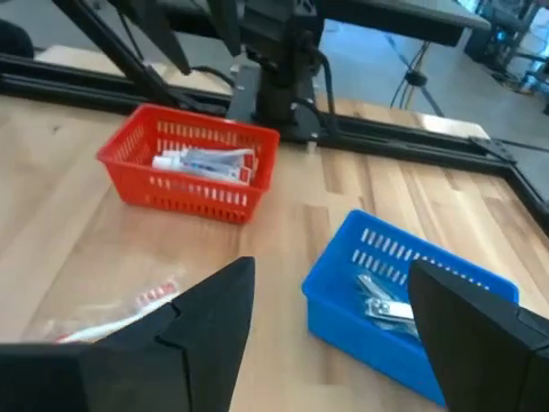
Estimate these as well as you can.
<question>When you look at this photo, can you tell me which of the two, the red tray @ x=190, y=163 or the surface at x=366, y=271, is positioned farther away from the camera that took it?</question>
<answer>the red tray @ x=190, y=163</answer>
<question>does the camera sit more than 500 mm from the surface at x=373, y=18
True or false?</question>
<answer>true</answer>
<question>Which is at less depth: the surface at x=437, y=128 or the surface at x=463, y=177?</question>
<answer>the surface at x=463, y=177</answer>
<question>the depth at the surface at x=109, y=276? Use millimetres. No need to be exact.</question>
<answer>308 mm</answer>
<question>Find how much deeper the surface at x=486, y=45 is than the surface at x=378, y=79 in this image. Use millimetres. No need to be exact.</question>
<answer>1081 mm</answer>
